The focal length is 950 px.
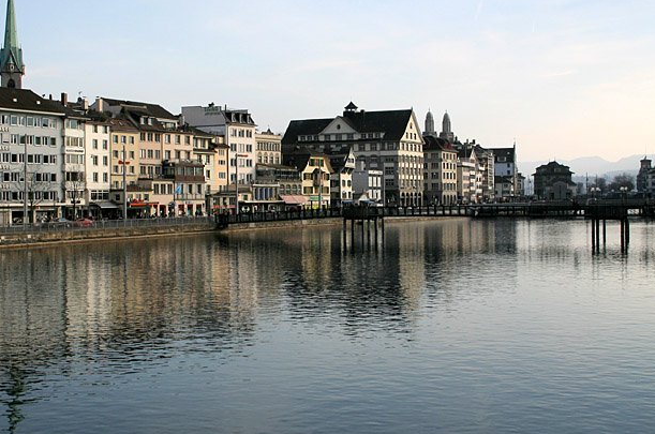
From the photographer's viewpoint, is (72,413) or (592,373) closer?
(72,413)

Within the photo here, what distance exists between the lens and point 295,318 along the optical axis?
39.2m

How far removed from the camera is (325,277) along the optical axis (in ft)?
187

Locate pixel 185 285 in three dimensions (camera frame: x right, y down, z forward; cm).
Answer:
(-766, 372, 5091)

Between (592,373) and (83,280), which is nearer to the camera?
(592,373)

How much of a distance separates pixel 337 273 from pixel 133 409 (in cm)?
3579

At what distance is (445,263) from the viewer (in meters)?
67.4

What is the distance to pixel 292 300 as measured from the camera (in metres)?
45.5

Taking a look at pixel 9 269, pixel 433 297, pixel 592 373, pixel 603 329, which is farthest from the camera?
pixel 9 269

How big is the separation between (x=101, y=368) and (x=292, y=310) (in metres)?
14.2

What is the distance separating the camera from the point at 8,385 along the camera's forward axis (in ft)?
87.0

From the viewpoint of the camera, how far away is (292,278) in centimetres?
5619

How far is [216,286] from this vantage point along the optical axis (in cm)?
5085

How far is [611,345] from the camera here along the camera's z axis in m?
32.9

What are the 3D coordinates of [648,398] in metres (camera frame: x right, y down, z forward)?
(8.44, 4.77, 25.28)

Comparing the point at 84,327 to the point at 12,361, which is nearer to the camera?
the point at 12,361

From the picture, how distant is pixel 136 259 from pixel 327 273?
630 inches

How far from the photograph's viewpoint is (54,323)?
123 ft

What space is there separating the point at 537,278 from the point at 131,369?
33.3 metres

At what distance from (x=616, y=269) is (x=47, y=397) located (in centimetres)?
4534

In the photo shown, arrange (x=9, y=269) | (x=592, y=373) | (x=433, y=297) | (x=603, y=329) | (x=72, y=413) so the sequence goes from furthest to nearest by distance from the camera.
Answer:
(x=9, y=269) → (x=433, y=297) → (x=603, y=329) → (x=592, y=373) → (x=72, y=413)

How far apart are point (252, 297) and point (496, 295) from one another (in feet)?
39.9

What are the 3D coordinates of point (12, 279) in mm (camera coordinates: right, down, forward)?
(-17879, 3533, 53011)
